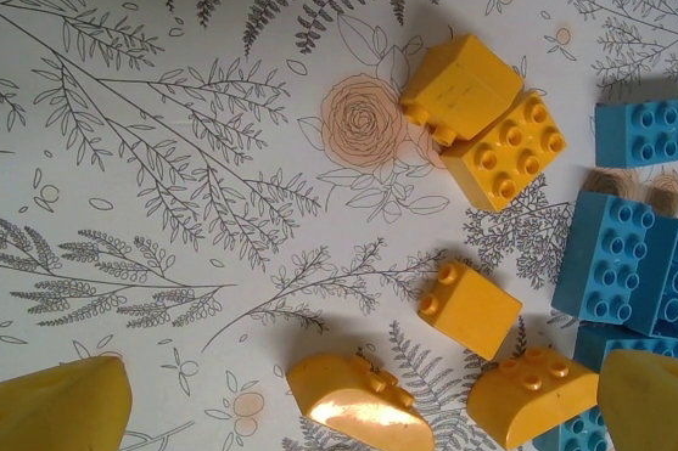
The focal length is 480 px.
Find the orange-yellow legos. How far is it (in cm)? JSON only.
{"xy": [470, 308], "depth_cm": 21.4}
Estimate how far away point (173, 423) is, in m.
0.190
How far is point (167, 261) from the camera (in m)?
0.182
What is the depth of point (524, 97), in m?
0.209
